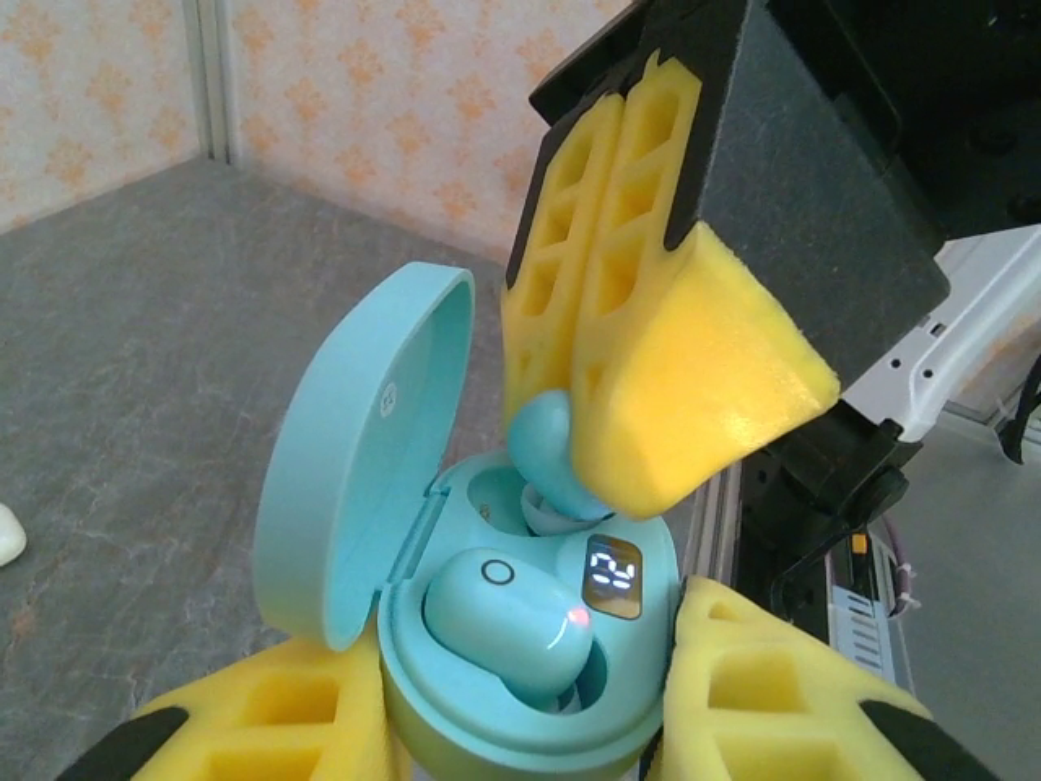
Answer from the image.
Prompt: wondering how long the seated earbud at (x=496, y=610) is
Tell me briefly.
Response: Roughly 20 mm.

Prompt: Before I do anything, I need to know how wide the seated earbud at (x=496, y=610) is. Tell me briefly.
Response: Close to 13 mm.

